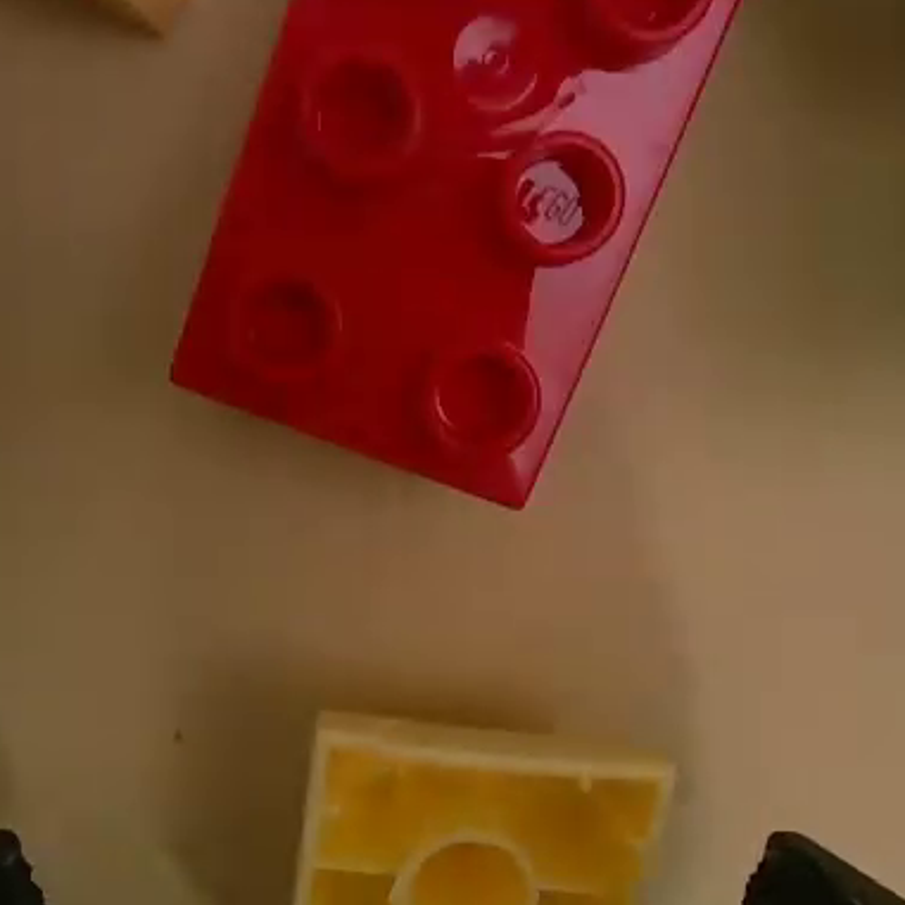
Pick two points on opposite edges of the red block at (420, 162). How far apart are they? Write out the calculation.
Real size ≈ 3.2 cm
Opposite edges: (256, 102), (635, 242)
Size in pixels = sqrt((635 - 256)^2 + (242 - 102)^2) = 404 px
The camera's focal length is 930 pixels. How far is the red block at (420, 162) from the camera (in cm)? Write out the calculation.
Distance from the camera = focal length * real size / size in pixels = 930 * 3.2 / 404 = 7.4 cm
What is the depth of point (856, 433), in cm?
10.0
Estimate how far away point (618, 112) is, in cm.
7.2
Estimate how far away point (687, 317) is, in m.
0.096
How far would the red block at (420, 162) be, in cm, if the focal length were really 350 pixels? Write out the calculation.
Distance from the camera = focal length * real size / size in pixels = 350 * 3.2 / 404 = 2.8 cm
